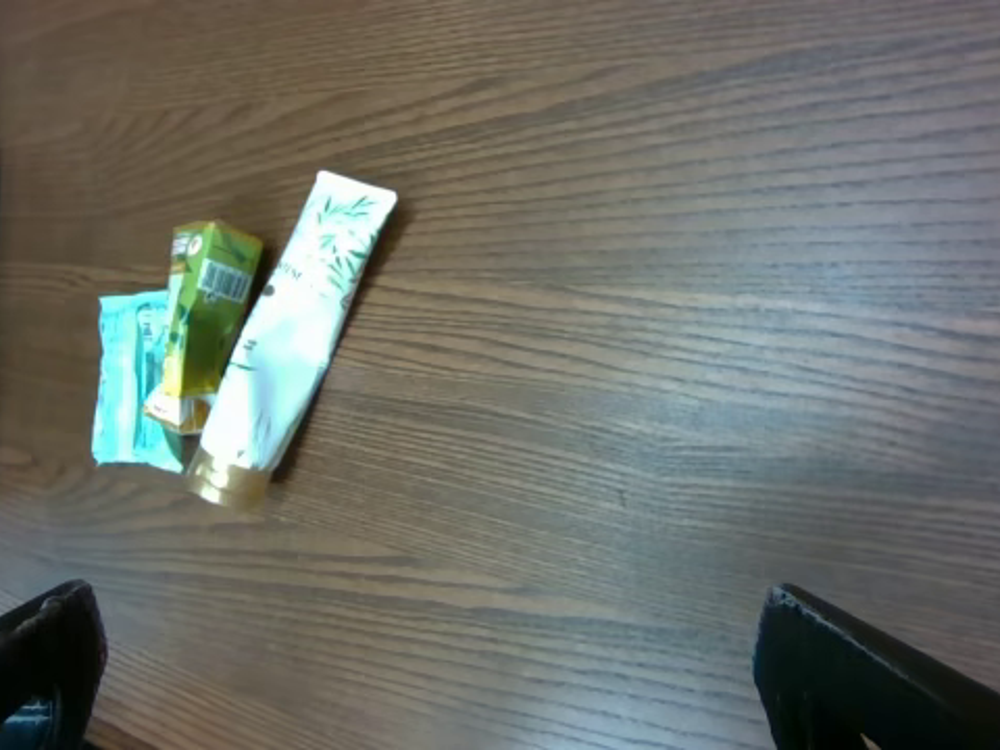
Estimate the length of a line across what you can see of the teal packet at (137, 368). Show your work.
Actual span ≈ 11.9 cm
Endpoints: (137, 294), (137, 461)
Apparent span = 461 − 294 = 167 px
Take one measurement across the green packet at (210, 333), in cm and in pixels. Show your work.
Actual span ≈ 10.8 cm
Endpoints: (206, 395), (219, 222)
Apparent span = √((219 − 206)² + (395 − 222)²) = 173 px
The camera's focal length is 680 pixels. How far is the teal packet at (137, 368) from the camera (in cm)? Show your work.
Depth = focal length × actual span / apparent span = 680 × 11.9 / 167 = 48.5 cm
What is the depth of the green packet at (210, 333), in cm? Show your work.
Depth = focal length × actual span / apparent span = 680 × 10.8 / 173 = 42.5 cm
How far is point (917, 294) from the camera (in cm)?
29.4
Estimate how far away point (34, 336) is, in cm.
57.6
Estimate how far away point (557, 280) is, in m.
0.37
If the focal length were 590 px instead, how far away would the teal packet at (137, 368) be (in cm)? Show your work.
Depth = focal length × actual span / apparent span = 590 × 11.9 / 167 = 42.0 cm
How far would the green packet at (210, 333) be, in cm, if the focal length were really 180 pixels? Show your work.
Depth = focal length × actual span / apparent span = 180 × 10.8 / 173 = 11.2 cm
